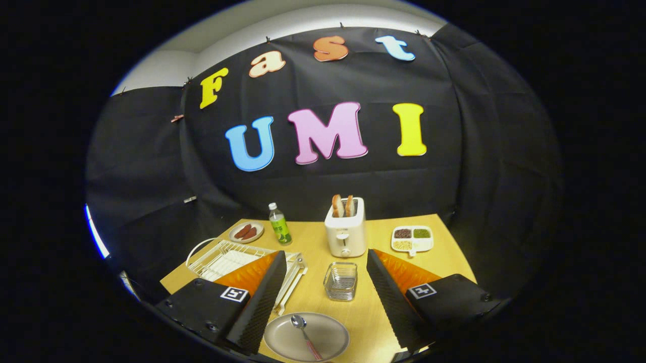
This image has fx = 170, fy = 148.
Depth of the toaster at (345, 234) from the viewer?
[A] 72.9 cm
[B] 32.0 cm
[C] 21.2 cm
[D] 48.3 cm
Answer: D
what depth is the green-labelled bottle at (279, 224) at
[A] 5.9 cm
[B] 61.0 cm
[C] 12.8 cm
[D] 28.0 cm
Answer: B
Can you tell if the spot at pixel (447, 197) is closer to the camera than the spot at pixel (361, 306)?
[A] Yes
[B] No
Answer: B
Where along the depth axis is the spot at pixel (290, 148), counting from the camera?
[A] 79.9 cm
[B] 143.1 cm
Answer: A
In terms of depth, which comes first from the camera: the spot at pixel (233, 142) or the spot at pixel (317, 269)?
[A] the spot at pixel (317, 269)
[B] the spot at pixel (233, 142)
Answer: A
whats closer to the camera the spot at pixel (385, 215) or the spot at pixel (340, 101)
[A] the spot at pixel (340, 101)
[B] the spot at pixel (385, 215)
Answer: A
